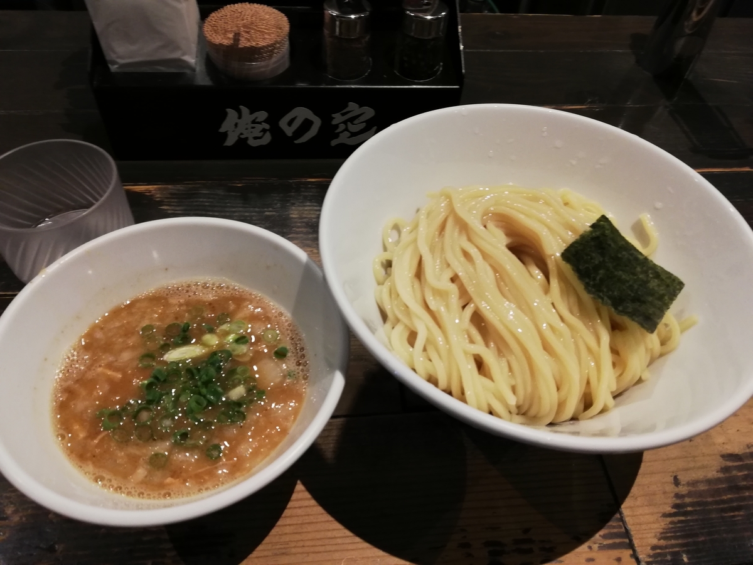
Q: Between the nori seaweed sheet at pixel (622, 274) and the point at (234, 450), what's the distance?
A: Around 205 millimeters
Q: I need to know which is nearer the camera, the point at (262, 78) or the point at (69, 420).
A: The point at (69, 420)
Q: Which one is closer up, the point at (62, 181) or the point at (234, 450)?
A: The point at (234, 450)
